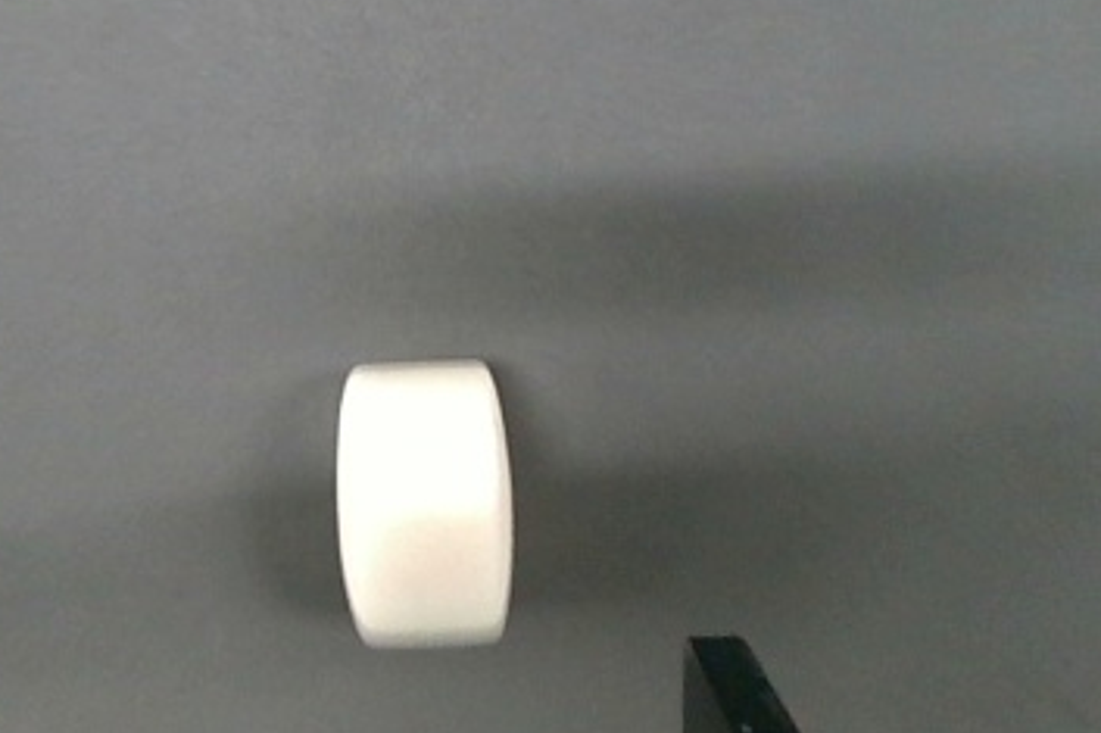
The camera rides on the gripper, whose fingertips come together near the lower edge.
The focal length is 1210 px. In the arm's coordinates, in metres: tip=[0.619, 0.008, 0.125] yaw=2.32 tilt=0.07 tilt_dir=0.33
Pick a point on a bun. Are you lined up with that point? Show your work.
Bun: at (425, 503)
Spot straight below the gripper: (374, 496)
Gap right in the image: about 0.011 m
Gap up in the image: about -0.002 m
Image right, in the arm's axes = (cos(yaw), sin(yaw)) = (cos(2.32), sin(2.32)) = (-0.681, 0.732)
Image up, in the arm's axes = (-sin(yaw), cos(yaw)) = (-0.732, -0.681)
Move = gap right * image right + gap up * image up = 0.011 * (-0.681, 0.732) + (-0.002) * (-0.732, -0.681) = (-0.006, 0.009) m
New position = tip + move = (0.619, 0.008) + (-0.006, 0.009) = (0.613, 0.017) m
Length of the move = sqrt((-0.006)^2 + 0.009^2) = 0.011 m
Lined up (within 0.02 m)? 0.011 < 0.02, so yes
